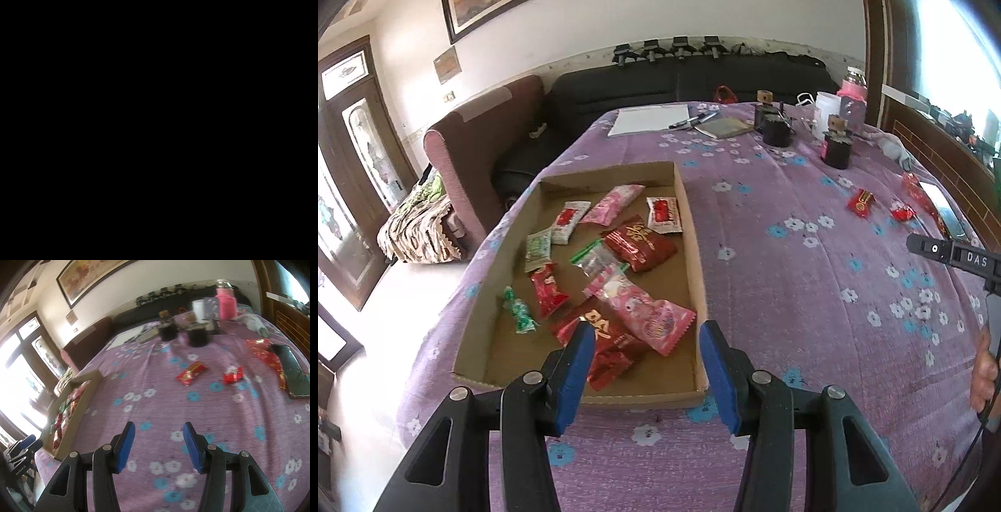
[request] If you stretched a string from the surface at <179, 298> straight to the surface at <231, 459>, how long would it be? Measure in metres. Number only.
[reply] 1.519
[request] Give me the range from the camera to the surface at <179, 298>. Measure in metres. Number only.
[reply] 1.039
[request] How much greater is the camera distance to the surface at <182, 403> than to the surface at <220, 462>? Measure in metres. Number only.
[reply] 0.141
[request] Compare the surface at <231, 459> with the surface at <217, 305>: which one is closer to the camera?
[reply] surface at <231, 459>
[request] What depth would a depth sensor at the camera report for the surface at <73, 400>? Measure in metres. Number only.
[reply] 0.301
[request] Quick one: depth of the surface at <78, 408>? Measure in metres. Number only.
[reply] 0.255
